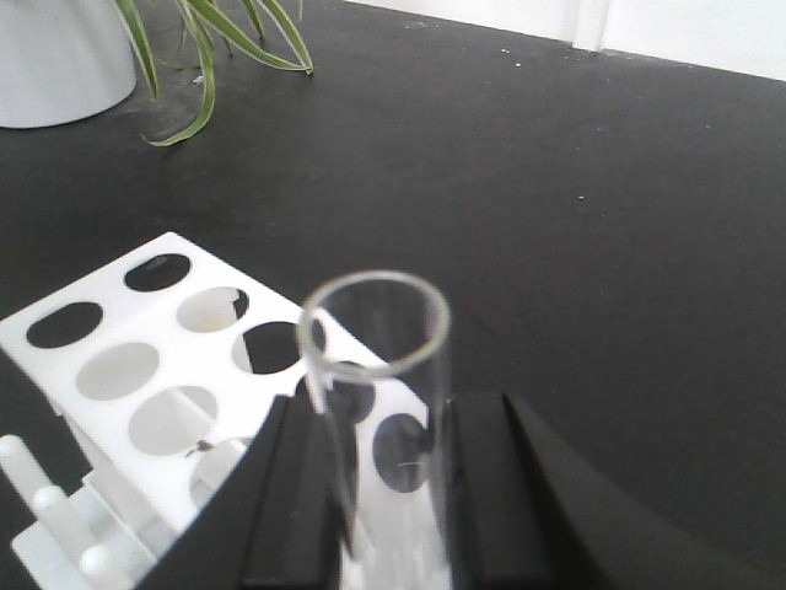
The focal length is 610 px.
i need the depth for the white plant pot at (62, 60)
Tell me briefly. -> Approximately 50.6 cm.
